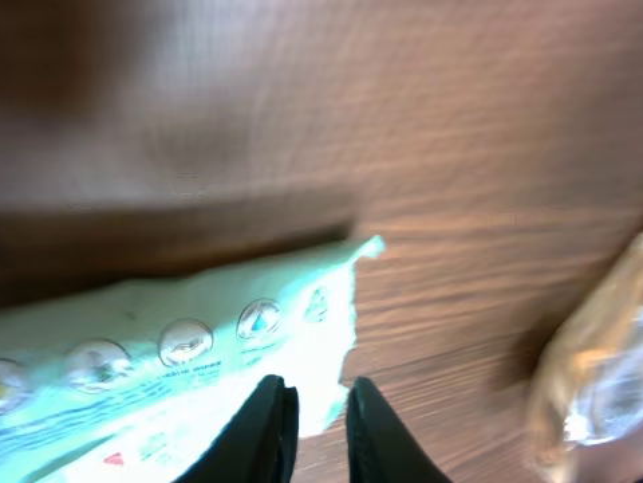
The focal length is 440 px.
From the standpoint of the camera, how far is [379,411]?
0.075 meters

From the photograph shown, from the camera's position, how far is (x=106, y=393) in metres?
0.113

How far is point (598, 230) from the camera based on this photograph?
0.651 ft

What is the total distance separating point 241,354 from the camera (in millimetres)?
130

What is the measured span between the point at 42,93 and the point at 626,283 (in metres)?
0.248

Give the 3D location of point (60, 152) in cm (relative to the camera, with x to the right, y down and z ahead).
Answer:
(-5.8, -2.0, 9.6)

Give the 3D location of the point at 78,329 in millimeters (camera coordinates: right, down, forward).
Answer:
(-61, 22, 107)

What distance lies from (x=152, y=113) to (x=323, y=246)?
6.3 centimetres

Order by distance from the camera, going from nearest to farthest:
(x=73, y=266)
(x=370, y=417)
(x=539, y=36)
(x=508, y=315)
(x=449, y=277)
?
(x=370, y=417), (x=73, y=266), (x=539, y=36), (x=449, y=277), (x=508, y=315)

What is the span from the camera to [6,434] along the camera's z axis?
106 millimetres

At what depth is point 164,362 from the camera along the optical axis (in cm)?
11.7

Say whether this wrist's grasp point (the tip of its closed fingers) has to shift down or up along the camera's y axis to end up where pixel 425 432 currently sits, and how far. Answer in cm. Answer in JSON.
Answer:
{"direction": "down", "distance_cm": 6.7}

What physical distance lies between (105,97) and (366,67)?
0.211ft

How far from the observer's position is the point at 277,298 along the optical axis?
12.7 centimetres

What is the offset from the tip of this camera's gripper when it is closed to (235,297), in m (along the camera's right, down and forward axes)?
(-0.022, -0.018, 0.028)

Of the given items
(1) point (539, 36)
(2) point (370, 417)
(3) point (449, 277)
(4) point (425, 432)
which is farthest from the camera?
(4) point (425, 432)

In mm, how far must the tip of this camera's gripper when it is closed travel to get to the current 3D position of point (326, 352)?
56

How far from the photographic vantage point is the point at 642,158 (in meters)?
0.185

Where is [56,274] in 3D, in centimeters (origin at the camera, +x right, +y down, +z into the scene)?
(-6.7, 0.8, 10.9)

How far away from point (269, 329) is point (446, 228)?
7.3cm

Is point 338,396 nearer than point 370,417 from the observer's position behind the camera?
No

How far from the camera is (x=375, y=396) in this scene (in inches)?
3.25

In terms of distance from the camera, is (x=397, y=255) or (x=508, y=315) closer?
(x=397, y=255)

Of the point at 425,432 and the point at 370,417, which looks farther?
the point at 425,432

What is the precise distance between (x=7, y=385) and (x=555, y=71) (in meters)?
0.179

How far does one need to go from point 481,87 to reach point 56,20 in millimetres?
112

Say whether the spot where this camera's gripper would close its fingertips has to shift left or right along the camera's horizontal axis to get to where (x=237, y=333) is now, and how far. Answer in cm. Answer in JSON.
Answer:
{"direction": "left", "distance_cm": 2.2}
